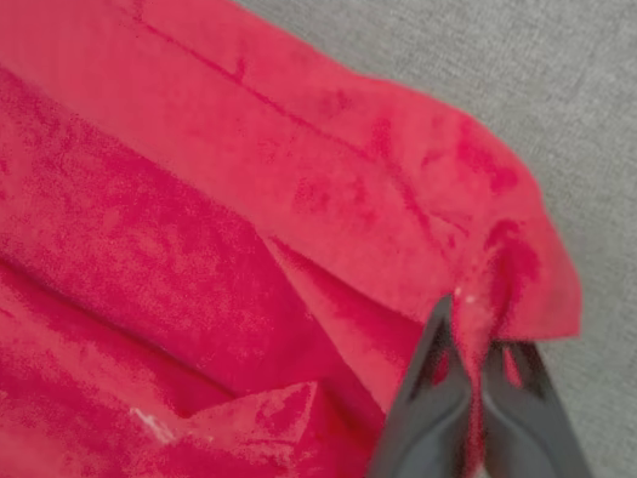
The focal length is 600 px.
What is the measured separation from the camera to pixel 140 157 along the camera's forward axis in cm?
20.0

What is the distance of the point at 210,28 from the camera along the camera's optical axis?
0.19 metres

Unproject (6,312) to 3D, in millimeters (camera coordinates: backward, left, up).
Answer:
(-200, 90, -22)

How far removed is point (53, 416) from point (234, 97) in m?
0.11

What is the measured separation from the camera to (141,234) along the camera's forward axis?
20.0 cm

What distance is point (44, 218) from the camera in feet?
0.68

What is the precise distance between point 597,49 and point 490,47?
0.110ft

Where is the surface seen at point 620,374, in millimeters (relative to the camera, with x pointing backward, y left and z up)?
(-161, -88, -40)

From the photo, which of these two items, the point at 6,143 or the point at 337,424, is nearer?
the point at 337,424

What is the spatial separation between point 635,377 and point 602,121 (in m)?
0.08

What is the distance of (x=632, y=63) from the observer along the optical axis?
172 mm

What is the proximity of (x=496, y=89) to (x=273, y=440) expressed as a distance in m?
0.12

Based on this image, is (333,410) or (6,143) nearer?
(333,410)

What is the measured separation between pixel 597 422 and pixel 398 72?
123 millimetres

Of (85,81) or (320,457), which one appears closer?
(320,457)

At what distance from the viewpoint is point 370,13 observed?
192 millimetres

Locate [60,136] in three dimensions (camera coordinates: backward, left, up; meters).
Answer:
(-0.209, 0.078, 0.031)

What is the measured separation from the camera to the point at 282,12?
0.20m

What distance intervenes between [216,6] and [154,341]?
0.336 ft

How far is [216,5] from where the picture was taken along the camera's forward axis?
0.20 m

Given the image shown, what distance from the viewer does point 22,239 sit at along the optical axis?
8.24 inches
